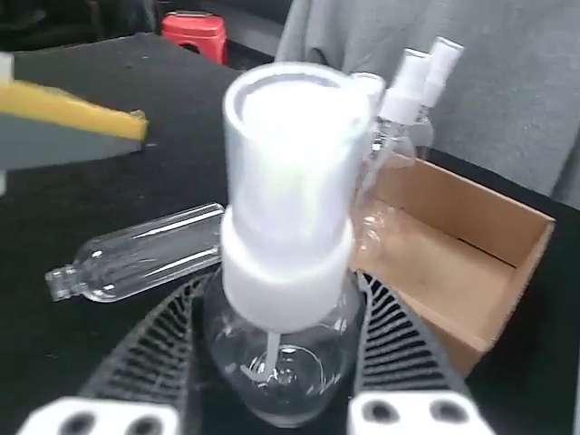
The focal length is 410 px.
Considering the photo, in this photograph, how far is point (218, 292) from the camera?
4.37 inches

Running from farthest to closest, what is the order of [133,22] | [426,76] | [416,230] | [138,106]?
1. [133,22]
2. [138,106]
3. [416,230]
4. [426,76]

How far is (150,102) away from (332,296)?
1.401 ft

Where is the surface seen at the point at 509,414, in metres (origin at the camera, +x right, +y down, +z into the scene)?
(0.120, 0.107, 0.219)

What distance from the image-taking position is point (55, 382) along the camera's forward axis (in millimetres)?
219

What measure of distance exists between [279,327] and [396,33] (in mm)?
633

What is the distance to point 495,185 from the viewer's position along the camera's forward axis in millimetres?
391

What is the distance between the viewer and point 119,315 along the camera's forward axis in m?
0.252

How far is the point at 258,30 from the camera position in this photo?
2.379m

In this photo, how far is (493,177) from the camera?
401 mm

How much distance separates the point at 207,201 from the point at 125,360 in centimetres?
25.7

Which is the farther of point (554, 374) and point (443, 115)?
point (443, 115)

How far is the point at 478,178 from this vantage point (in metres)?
0.400

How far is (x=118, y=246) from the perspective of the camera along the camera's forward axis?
0.845 ft

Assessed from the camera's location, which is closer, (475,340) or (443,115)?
(475,340)

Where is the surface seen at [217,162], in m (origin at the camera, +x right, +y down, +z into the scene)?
(-0.063, -0.048, 0.386)

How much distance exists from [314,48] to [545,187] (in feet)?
1.379

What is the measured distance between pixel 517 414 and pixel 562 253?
0.503 feet

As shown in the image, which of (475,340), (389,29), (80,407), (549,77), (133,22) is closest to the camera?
(80,407)

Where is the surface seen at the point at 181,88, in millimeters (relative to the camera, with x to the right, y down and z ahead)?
(-126, -153, 503)

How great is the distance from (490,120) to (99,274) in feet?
1.877

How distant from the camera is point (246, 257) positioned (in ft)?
0.297

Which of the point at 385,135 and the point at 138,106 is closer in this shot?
the point at 385,135
